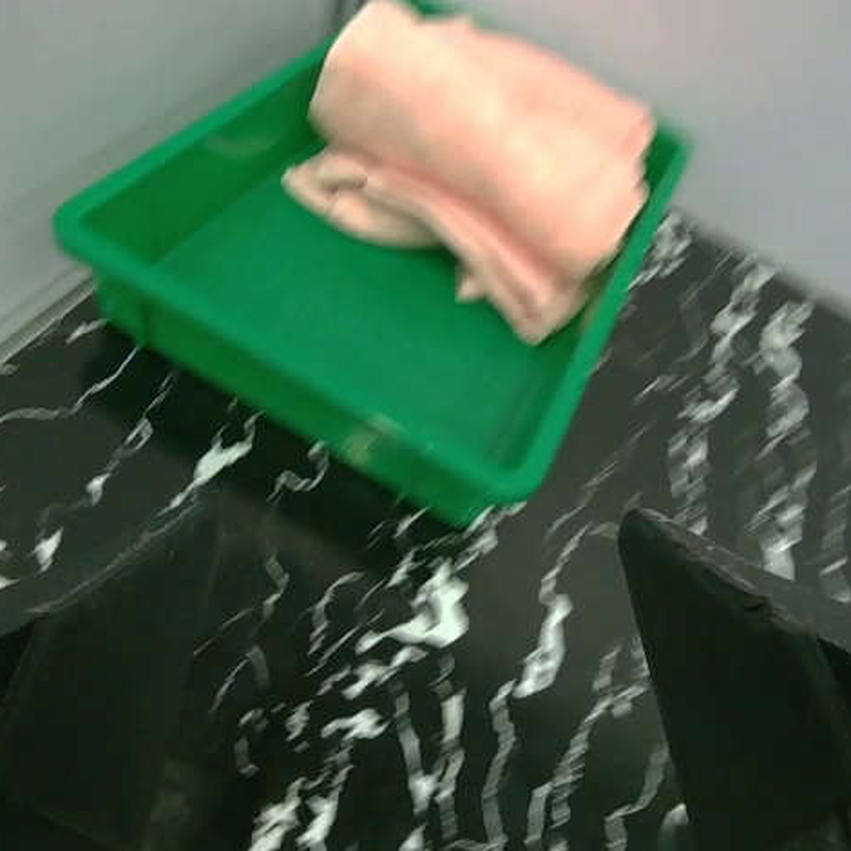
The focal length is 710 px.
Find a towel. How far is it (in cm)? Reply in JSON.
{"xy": [475, 145], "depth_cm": 39.8}
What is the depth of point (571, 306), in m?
0.433
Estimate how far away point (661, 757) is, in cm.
31.3
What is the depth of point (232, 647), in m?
0.290
